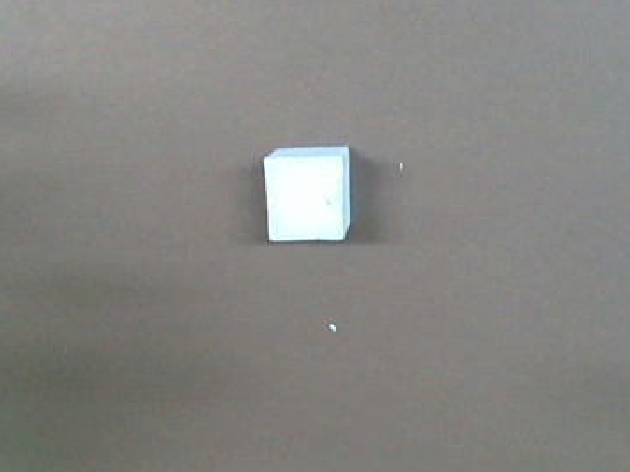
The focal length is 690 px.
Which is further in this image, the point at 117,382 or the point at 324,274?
the point at 117,382

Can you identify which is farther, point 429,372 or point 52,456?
point 52,456

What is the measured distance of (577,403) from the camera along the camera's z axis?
0.573 m

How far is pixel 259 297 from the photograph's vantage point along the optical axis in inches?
22.75

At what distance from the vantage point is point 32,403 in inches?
24.61

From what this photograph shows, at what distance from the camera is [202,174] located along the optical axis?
55.7cm

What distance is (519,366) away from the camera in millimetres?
570

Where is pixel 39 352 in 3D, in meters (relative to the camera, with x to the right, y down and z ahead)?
(-0.252, 0.107, 0.611)

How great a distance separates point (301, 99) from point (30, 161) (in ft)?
0.771

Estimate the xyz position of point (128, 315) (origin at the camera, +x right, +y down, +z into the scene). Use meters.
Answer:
(-0.164, 0.070, 0.593)

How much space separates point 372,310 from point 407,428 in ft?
0.371

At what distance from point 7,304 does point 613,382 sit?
0.526 meters

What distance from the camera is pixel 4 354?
24.24 inches

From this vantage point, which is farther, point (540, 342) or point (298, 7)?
point (540, 342)

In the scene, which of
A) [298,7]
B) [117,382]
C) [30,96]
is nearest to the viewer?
[298,7]

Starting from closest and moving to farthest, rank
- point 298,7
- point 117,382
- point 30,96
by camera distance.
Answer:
point 298,7 → point 30,96 → point 117,382

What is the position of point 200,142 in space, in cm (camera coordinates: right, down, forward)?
(-9.2, -7.5, 55.1)

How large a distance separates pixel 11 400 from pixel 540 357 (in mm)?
478

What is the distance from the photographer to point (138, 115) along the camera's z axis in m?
0.550

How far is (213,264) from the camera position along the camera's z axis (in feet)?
1.884

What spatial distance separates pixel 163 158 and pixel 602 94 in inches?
13.34

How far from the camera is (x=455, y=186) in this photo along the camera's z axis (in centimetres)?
54.0

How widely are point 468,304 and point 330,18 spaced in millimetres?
250
